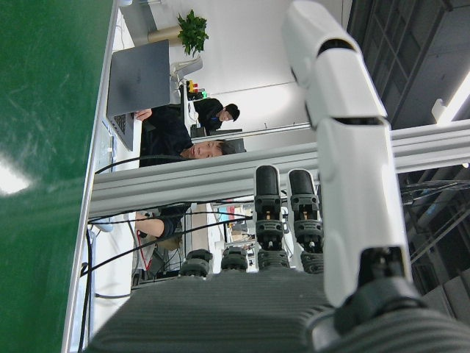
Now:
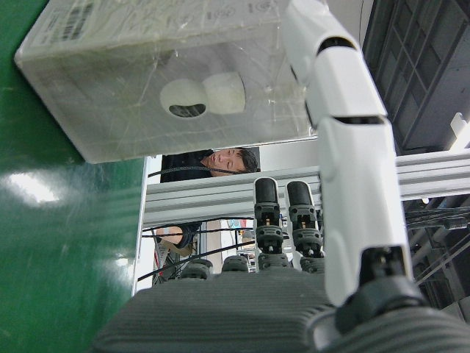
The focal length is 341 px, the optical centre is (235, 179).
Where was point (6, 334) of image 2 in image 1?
out of view
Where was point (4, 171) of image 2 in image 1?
out of view
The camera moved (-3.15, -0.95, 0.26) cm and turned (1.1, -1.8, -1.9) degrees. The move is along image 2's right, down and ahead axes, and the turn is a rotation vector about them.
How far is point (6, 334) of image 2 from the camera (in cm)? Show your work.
Same point in image 1: out of view, so can't triangulate
Estimated depth ~ 14.8 cm
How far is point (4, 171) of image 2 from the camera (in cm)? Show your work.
Same point in image 1: out of view, so can't triangulate
Estimated depth ~ 15.8 cm
